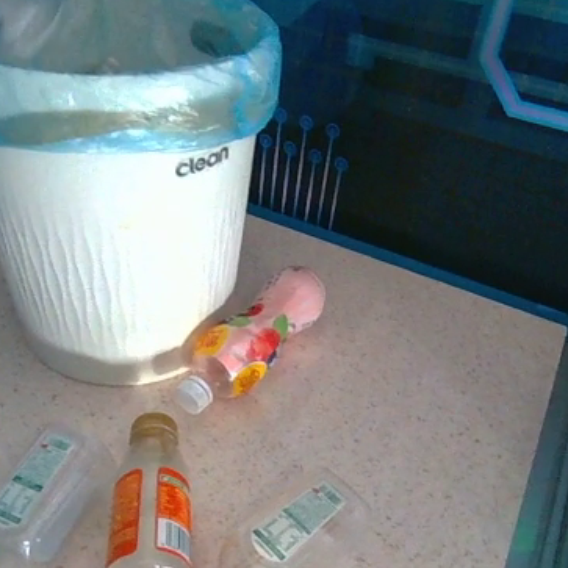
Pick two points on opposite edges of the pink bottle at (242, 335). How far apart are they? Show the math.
Actual size ≈ 5.9 cm
Opposite edges: (227, 320), (271, 364)
Size in pixels = √((271 - 227)² + (364 - 320)²) = 62 px
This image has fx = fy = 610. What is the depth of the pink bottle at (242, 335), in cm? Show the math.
Depth = focal length × actual size / size in pixels = 610 × 5.9 / 62 = 58.0 cm
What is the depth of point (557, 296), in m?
0.742
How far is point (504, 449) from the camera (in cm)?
56.7
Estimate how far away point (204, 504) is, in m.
0.502
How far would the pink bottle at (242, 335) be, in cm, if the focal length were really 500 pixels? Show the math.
Depth = focal length × actual size / size in pixels = 500 × 5.9 / 62 = 47.6 cm
